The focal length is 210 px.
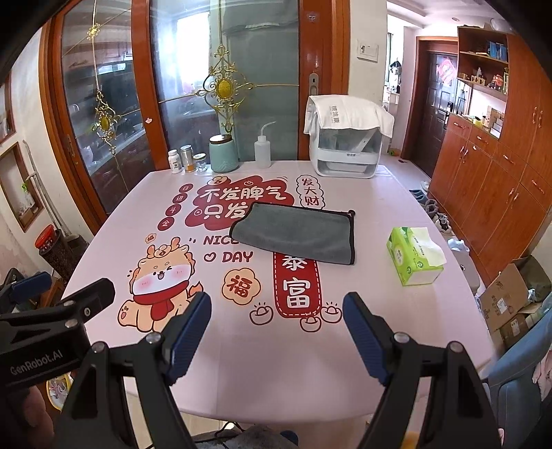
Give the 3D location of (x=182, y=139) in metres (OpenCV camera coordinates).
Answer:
(-0.424, -0.442, 0.807)

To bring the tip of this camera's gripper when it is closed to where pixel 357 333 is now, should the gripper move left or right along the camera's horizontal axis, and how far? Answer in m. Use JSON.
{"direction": "right", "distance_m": 0.042}

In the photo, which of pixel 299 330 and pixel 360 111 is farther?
pixel 360 111

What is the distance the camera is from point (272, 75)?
641 mm

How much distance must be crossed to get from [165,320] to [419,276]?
1.769ft

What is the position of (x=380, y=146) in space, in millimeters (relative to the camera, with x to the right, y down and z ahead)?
(372, -327, 645)

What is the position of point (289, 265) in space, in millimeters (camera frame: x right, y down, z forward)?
(27, 61, 460)

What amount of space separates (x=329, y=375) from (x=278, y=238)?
0.32 m

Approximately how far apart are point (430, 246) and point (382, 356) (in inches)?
17.37

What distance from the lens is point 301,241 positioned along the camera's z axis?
0.50 m

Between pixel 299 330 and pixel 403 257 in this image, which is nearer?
pixel 299 330

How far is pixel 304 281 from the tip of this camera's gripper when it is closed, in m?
0.31

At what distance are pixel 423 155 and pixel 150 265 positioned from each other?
136.75 inches

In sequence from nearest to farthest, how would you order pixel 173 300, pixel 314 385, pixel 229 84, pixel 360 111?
pixel 314 385, pixel 173 300, pixel 360 111, pixel 229 84

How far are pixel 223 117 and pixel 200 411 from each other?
0.94 meters

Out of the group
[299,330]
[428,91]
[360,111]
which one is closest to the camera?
[299,330]

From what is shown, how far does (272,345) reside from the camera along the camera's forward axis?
1.094ft

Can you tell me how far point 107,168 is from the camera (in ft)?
2.92

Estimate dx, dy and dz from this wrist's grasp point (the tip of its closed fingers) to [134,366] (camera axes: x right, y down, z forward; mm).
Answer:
(-58, 15, -71)

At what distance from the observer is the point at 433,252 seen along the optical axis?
14.65 inches

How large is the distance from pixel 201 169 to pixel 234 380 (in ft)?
2.59

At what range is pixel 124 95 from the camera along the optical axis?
0.63m

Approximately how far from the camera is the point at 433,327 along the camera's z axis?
1.059 feet

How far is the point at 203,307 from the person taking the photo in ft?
0.36

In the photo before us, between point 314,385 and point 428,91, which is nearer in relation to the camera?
point 314,385

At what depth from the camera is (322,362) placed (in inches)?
12.07

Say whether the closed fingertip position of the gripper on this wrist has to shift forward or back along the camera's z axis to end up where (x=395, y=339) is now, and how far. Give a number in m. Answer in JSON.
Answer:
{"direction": "back", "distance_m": 0.054}
